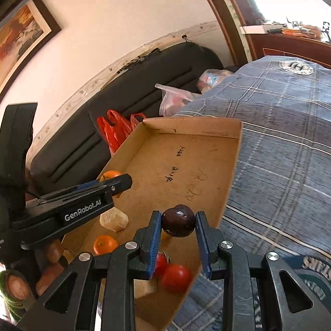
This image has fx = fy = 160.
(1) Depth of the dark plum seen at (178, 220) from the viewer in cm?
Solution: Approx. 10.8 cm
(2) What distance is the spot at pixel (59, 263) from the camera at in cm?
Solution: Approx. 9.4 cm
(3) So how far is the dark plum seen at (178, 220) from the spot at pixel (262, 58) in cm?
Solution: Approx. 63.4 cm
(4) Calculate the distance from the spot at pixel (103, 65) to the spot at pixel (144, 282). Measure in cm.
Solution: Approx. 135.0 cm
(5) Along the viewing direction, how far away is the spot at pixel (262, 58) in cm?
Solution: Approx. 39.6 cm
